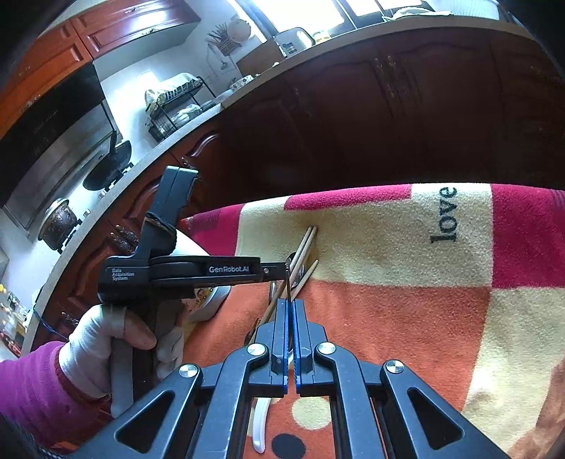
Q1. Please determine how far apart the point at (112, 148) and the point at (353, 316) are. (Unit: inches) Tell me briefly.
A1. The estimated distance from the point at (353, 316) to the point at (112, 148) is 40.7 inches.

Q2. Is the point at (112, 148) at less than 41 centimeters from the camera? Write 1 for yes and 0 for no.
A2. 0

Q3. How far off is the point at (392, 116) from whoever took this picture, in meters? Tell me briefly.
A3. The point at (392, 116) appears at a camera distance of 0.616 meters.

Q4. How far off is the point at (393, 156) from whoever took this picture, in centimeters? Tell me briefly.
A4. The point at (393, 156) is at a depth of 75.6 centimeters.

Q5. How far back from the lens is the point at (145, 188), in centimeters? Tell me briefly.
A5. The point at (145, 188) is at a depth of 73.6 centimeters.

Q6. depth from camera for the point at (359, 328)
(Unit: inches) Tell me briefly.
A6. The camera is separated from the point at (359, 328) by 7.1 inches.

